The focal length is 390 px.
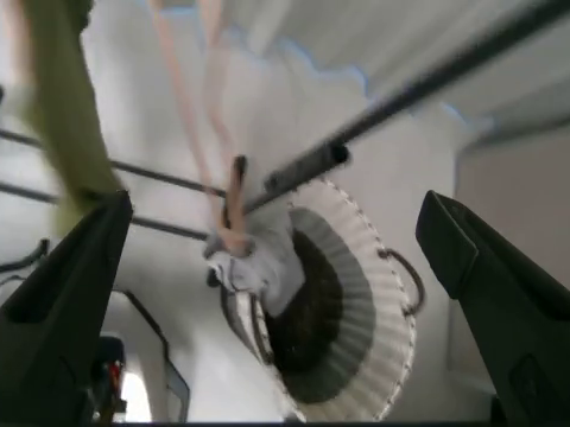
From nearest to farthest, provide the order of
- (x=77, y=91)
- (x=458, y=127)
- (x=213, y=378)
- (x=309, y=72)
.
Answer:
(x=77, y=91) → (x=213, y=378) → (x=309, y=72) → (x=458, y=127)

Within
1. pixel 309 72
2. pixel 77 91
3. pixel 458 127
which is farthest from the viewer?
pixel 458 127

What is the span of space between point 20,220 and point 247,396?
31.91 inches

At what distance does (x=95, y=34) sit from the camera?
107.9cm

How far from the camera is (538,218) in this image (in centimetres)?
120.8

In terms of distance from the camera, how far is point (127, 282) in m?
1.037

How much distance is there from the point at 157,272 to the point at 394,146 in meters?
0.919

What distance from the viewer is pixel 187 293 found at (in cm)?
109.2

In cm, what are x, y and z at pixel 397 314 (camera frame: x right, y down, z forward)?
(23.6, 21.6, 84.2)

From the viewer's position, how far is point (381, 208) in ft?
4.460

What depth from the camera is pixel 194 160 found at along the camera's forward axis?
1.141m

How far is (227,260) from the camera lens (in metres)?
0.720

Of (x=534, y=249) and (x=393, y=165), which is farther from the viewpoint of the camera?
(x=393, y=165)

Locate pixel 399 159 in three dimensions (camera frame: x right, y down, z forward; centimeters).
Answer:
(40.2, -19.2, 140.7)

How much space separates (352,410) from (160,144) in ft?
2.818

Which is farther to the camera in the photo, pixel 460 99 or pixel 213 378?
pixel 460 99

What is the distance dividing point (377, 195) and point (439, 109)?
1.426ft

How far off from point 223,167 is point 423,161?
74.0cm

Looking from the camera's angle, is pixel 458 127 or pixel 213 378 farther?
pixel 458 127

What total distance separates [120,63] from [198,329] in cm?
82.1

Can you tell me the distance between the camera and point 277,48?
126.6 cm

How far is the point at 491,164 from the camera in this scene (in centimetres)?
138.3

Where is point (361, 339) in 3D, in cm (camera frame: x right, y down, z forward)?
(18.4, 30.9, 95.6)
